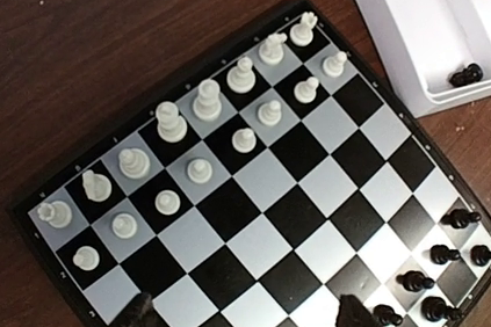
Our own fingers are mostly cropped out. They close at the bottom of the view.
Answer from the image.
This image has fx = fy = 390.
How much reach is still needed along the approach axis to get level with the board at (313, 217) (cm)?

14.0cm

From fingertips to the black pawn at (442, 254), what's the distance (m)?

0.220m

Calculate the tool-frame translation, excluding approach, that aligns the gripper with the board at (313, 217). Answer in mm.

right: 46mm, down: 82mm

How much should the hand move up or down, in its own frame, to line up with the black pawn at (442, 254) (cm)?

down: 11.1cm

